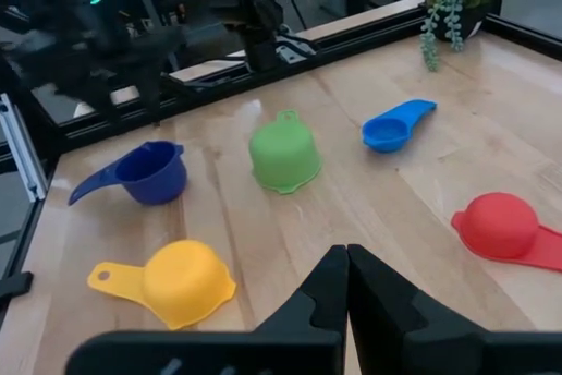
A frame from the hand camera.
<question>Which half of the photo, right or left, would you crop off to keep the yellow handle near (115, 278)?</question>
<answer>Right.</answer>
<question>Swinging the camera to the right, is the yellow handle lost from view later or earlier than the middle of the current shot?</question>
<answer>Earlier.</answer>
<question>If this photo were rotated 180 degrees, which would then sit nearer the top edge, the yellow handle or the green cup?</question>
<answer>The yellow handle.</answer>
